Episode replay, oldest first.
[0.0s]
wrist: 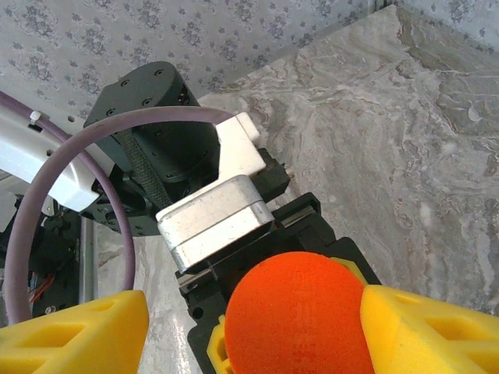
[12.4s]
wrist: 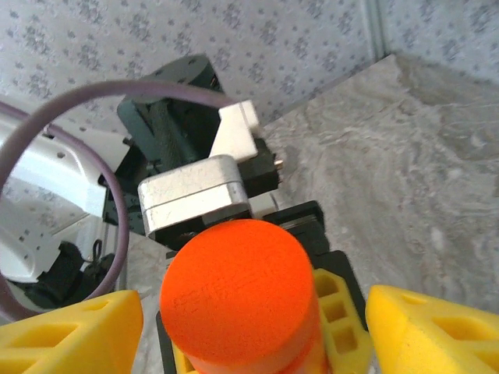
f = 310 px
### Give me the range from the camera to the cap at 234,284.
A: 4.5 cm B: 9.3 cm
B

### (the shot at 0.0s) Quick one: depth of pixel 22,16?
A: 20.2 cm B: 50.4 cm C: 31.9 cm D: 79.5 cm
B

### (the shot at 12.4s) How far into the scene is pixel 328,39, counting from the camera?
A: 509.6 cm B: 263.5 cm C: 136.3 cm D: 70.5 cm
D

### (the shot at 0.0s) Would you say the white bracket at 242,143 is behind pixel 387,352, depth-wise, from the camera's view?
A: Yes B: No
A

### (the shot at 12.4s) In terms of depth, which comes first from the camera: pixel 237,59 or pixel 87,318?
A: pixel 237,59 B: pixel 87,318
B

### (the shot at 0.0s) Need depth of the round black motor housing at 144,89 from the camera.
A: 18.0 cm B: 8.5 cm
A

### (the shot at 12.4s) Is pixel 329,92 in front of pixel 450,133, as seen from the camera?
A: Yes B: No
B

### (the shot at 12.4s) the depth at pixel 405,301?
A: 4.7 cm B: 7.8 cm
B

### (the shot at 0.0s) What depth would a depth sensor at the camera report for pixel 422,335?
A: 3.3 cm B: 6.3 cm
B

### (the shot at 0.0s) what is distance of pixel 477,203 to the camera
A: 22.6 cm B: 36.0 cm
B

